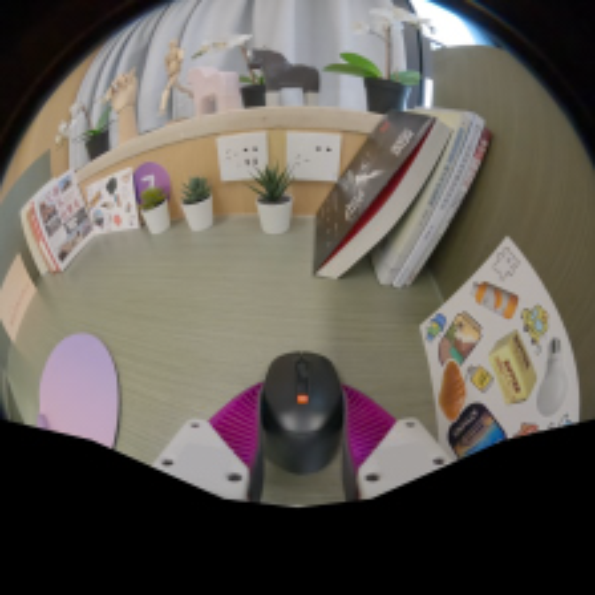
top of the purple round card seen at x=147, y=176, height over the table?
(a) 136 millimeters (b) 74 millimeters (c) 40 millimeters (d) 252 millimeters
(a)

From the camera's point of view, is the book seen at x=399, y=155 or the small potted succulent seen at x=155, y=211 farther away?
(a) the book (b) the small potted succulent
(b)

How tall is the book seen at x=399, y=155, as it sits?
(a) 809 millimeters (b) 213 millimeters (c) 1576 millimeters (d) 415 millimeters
(b)

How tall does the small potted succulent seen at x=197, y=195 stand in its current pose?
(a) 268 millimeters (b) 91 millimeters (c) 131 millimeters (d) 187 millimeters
(b)

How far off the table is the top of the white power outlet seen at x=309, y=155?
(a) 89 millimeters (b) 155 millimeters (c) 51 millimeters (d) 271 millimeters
(b)

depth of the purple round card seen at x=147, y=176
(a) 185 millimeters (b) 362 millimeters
(b)

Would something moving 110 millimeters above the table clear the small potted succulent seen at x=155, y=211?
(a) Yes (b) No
(a)

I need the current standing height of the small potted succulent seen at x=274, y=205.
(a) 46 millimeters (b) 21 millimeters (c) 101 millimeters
(c)

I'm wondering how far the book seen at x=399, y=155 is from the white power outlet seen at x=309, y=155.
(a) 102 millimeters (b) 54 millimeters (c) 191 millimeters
(c)

